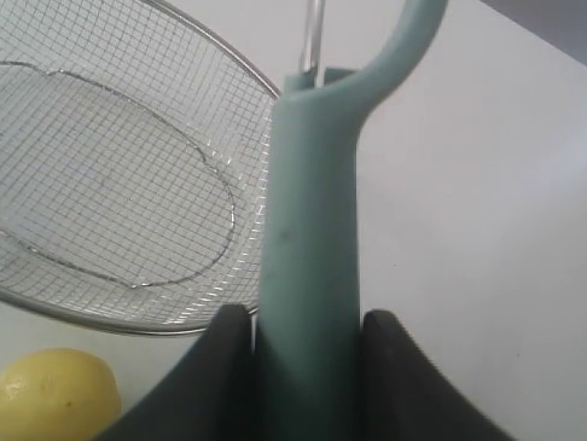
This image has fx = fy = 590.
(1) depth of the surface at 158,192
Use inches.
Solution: Roughly 16.5 in.
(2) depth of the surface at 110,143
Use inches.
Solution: Roughly 16.8 in.
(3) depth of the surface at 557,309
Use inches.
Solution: Roughly 18.9 in.
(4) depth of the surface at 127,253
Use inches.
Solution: Roughly 15.6 in.
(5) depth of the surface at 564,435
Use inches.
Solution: Roughly 17.2 in.
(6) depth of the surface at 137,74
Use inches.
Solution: Roughly 17.4 in.
